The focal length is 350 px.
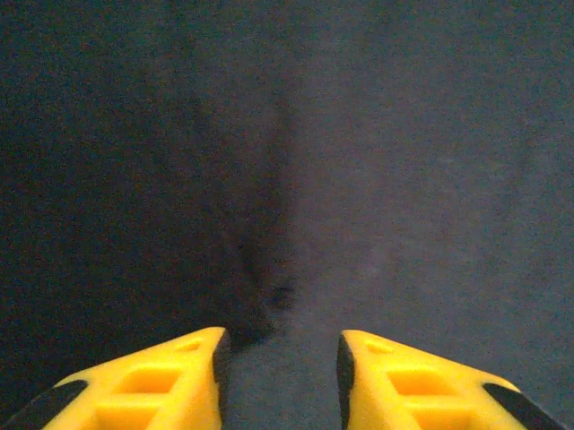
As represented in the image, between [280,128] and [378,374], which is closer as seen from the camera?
[378,374]

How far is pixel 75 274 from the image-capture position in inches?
4.06

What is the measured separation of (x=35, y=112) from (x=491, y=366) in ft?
0.647

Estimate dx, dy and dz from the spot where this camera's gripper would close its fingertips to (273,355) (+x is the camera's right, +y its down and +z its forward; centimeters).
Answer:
(-0.3, 1.4, 3.1)

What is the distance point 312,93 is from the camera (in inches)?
4.84

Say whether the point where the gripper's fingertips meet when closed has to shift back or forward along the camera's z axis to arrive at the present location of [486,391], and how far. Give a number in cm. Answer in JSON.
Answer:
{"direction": "back", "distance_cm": 3.2}

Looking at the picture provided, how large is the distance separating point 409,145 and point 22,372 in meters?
0.148

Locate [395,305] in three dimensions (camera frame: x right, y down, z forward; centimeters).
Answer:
(4.5, 3.4, 13.8)

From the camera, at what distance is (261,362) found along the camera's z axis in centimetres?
12.3

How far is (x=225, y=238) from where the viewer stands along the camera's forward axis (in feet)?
0.382

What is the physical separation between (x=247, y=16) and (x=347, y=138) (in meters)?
0.052

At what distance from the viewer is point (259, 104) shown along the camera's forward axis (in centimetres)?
11.7

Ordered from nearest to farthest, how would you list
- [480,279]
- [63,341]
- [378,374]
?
[378,374] → [63,341] → [480,279]

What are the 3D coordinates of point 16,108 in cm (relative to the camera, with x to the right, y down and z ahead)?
(-7.3, -3.0, 9.6)

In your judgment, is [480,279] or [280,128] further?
[480,279]

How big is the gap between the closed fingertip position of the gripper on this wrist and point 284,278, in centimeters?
3.3

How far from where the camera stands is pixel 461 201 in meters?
0.145

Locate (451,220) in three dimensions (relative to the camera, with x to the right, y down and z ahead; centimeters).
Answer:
(7.0, 0.1, 14.4)

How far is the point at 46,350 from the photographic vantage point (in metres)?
0.102

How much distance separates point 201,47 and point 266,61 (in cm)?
2.1

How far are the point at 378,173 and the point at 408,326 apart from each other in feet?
0.206

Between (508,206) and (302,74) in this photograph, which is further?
(508,206)

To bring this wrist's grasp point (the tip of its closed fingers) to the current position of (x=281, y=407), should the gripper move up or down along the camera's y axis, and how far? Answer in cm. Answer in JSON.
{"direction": "down", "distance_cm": 3.4}

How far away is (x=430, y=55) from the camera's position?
136 mm

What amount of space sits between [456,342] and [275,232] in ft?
0.308

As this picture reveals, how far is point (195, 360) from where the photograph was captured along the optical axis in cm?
7.3

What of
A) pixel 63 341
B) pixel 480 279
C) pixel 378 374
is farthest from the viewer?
pixel 480 279
